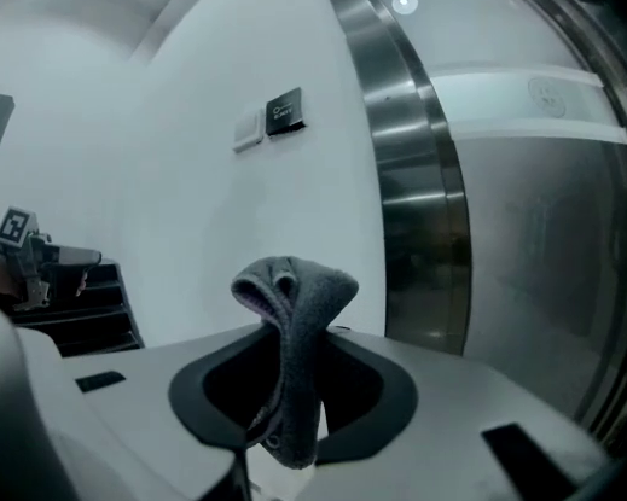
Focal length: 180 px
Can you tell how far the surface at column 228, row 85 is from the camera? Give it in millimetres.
367 mm.
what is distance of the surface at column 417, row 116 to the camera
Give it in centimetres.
17.7 cm.
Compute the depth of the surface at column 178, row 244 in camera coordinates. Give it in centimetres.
48.4 cm.
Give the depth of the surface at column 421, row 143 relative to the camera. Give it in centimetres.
18.0 cm.
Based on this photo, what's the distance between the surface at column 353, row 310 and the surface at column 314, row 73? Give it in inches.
17.4 in.
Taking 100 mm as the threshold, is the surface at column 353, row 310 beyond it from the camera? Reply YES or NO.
YES.
